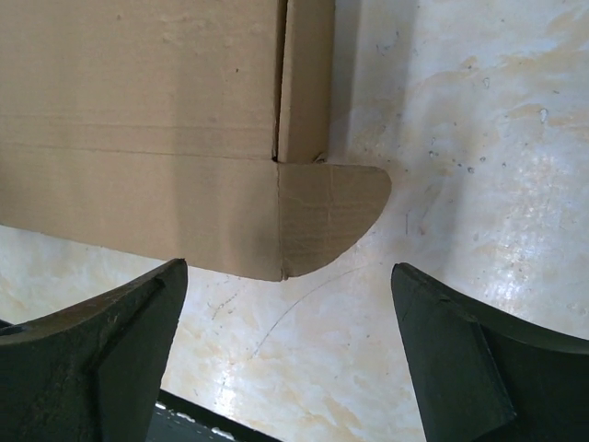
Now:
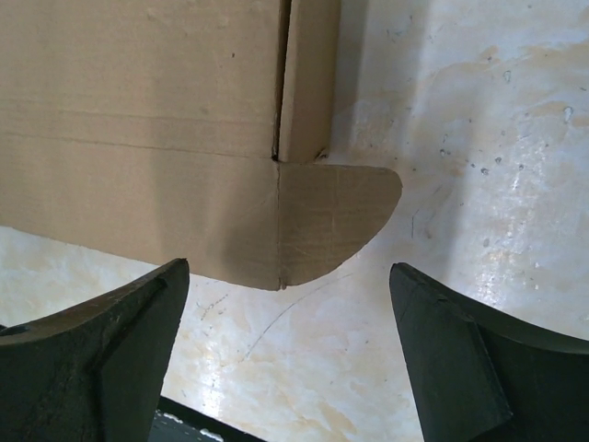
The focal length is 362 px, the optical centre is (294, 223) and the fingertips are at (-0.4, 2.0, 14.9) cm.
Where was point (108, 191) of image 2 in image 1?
[127, 194]
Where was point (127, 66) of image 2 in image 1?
[145, 84]
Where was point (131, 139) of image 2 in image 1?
[148, 147]
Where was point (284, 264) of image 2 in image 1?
[285, 256]
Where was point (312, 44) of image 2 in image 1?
[307, 59]
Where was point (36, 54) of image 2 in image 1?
[67, 76]
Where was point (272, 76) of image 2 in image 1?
[271, 88]
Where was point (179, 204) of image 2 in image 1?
[191, 204]
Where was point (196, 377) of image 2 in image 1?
[207, 375]
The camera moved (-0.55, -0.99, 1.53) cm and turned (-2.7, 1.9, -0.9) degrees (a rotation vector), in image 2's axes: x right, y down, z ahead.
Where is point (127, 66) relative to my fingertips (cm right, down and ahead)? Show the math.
Match in image 1: (145, 84)
Lens distortion: small
Corrected for the turn = (145, 84) rotated by (2.7, -1.9, 0.9) degrees = (130, 59)
Parallax in y = 59 - 66 = -7 px, too small to triangulate
Estimated depth: about 14.9 cm
Right of the camera: about -7.0 cm
Down from the camera: about -6.6 cm
Offset = (right, down, depth) - fingertips = (-7.0, -6.6, 14.9) - (-0.4, 2.0, 14.9) = (-6.6, -8.6, 0.0) cm
Between the fingers? no
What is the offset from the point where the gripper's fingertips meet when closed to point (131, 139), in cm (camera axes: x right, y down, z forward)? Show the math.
Match in image 1: (148, 147)
Lens distortion: small
Corrected for the turn = (148, 147) rotated by (2.7, -1.9, 0.9) degrees = (133, 125)
Parallax in y = 125 - 139 = -14 px
Pixels from centre = 125 - 223 = -98 px
Depth = (focal length * move down - pixels from centre * move ahead) / parallax = (362 * (-0.99) - (-98) * 1.53) / (-14) = (-358.38 - (-149.94)) / (-14) = -208.44 / (-14) = 14.9 cm
Right of the camera = (x - centre x) * depth / focal length = (131 - 294) * 14.9 / 362 = -6.7 cm
Down from the camera = (y - centre y) * depth / focal length = (139 - 223) * 14.9 / 362 = -3.5 cm
Offset = (right, down, depth) - fingertips = (-6.7, -3.5, 14.9) - (-0.4, 2.0, 14.9) = (-6.3, -5.5, 0.0) cm
Between the fingers? no
